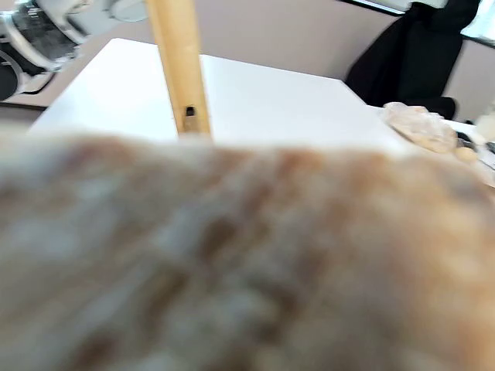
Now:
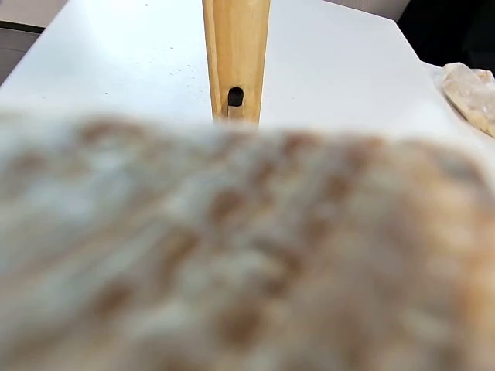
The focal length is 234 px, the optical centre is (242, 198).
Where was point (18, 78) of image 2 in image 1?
[45, 121]
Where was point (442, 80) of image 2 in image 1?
[386, 115]
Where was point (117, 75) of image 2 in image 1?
[128, 119]
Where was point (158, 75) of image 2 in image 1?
[162, 119]
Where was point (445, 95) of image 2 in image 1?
[390, 125]
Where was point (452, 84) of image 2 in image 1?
[394, 117]
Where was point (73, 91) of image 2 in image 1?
[93, 130]
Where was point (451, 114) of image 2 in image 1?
[398, 138]
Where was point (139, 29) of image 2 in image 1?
[143, 89]
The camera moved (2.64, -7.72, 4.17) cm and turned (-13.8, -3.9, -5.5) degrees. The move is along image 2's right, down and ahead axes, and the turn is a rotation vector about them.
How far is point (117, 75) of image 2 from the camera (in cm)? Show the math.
Same point in image 1: (128, 119)
Lens distortion: small
Without the rotation = (128, 119) rotated by (13.8, 3.9, 5.5) degrees = (146, 42)
Parallax in y = 42 − 75 = -33 px
Pixels from centre = 42 − 198 = -156 px
Depth = (focal length × move down − pixels from centre × move ahead) ÷ parallax = (234 × (-7.72) − (-156) × 4.17) ÷ (-33) = (-1806.48 − (-650.52)) ÷ (-33) = -1155.96 ÷ (-33) = 35.0 cm
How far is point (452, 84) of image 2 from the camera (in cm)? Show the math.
Same point in image 1: (394, 117)
Lens distortion: small
Without the rotation = (394, 117) rotated by (13.8, 3.9, 5.5) degrees = (450, 60)
Parallax in y = 60 − 84 = -24 px
Pixels from centre = 60 − 198 = -138 px
Depth = (focal length × move down − pixels from centre × move ahead) ÷ parallax = (234 × (-7.72) − (-138) × 4.17) ÷ (-24) = (-1806.48 − (-575.46)) ÷ (-24) = -1231.02 ÷ (-24) = 51.3 cm
